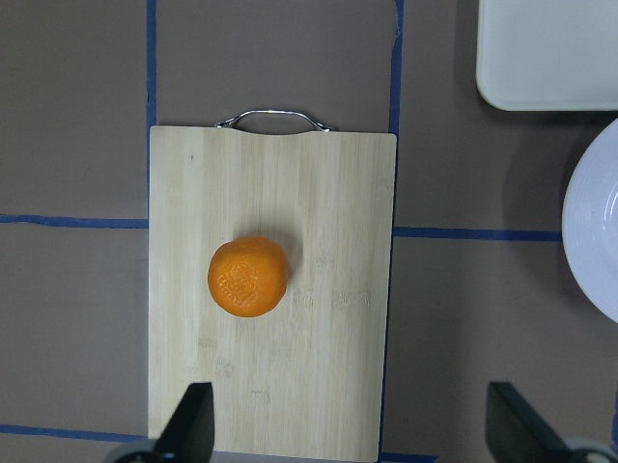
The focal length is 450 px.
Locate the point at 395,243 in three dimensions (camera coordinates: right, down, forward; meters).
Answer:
(0.083, 0.010, 0.446)

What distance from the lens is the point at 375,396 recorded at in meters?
0.454

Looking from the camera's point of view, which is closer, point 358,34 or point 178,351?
point 358,34

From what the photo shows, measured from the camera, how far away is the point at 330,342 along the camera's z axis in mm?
450

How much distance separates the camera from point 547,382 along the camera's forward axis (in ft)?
1.470

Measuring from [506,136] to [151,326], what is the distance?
0.401 m

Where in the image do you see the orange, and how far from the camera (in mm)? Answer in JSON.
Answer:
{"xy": [248, 277], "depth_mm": 380}

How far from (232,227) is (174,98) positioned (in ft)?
0.463

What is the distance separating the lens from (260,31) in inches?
17.12

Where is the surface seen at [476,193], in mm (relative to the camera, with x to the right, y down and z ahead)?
(160, -39, 436)

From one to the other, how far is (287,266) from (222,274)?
61 millimetres

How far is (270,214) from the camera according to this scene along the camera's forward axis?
17.34 inches

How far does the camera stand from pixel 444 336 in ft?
1.481

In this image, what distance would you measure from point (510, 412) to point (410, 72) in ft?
1.201

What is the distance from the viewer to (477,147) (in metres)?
0.431

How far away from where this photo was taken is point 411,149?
43.6cm

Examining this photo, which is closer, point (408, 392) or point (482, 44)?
point (482, 44)

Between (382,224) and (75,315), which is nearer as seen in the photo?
(382,224)
